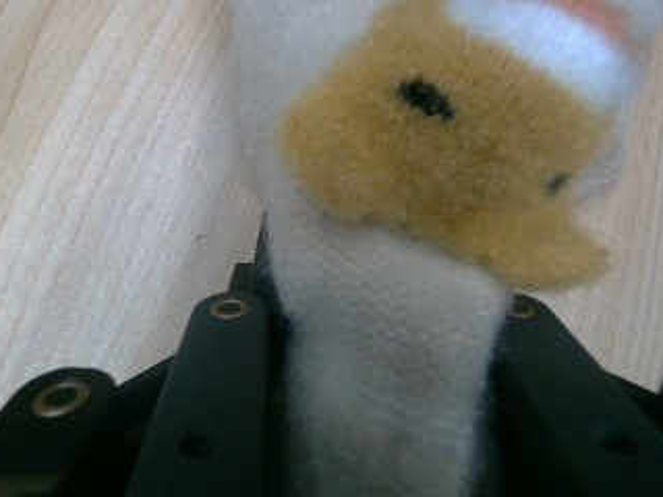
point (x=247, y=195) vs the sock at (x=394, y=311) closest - the sock at (x=394, y=311)
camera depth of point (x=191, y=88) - 12 centimetres
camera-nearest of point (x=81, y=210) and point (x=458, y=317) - point (x=458, y=317)
